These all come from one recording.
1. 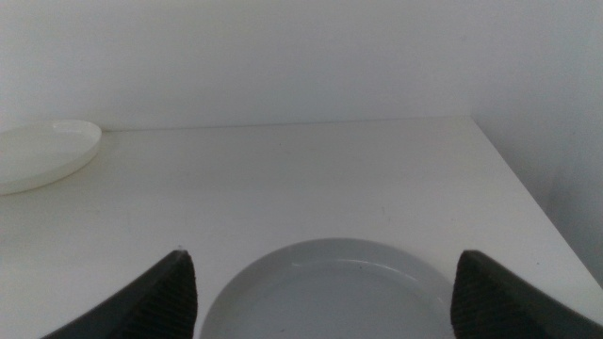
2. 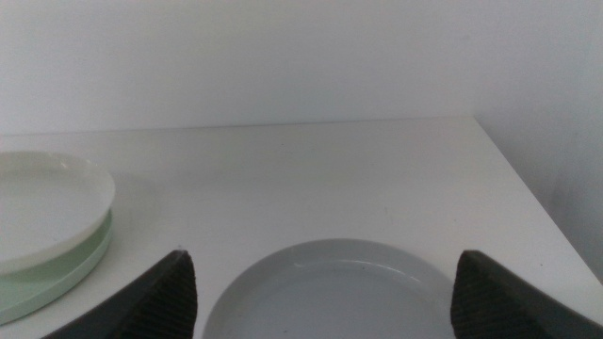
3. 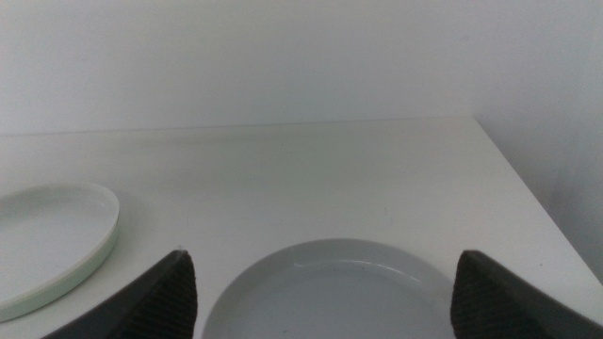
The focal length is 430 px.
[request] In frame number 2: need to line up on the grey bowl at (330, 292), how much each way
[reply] right 1.5 cm; down 14.1 cm
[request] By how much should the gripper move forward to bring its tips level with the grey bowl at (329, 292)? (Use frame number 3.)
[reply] 18.6 cm
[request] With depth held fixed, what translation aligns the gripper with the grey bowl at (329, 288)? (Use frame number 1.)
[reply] right 1.5 cm; down 13.9 cm
